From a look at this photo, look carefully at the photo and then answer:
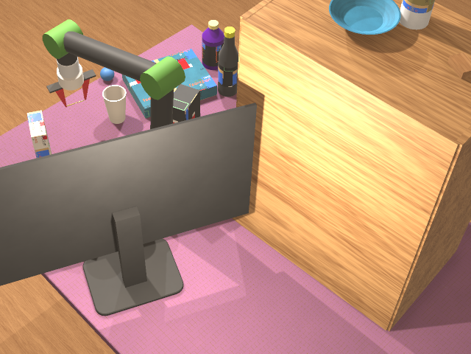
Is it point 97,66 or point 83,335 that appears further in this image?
point 97,66

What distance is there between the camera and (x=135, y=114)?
2220 millimetres

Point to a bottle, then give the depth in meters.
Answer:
(212,45), 2.276 meters

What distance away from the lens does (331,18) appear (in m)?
1.493

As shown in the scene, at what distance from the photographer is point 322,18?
58.81 inches

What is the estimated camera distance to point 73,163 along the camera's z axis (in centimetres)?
148.5

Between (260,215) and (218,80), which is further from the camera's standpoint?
(218,80)

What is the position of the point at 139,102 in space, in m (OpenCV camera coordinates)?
(-0.281, -0.216, 2.212)

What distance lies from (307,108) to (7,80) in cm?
246.4

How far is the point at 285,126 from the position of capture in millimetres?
1592

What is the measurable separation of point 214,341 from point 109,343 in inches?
9.62

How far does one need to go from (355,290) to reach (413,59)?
60.6 centimetres

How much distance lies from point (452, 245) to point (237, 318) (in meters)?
0.550

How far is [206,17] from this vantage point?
396.7 cm

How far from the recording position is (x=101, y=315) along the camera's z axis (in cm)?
179.4

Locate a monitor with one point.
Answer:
(126, 205)

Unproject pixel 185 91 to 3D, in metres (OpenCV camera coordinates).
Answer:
(-0.137, -0.232, 2.062)

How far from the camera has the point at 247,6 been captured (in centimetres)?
403.7

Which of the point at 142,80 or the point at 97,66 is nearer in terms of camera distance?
the point at 142,80
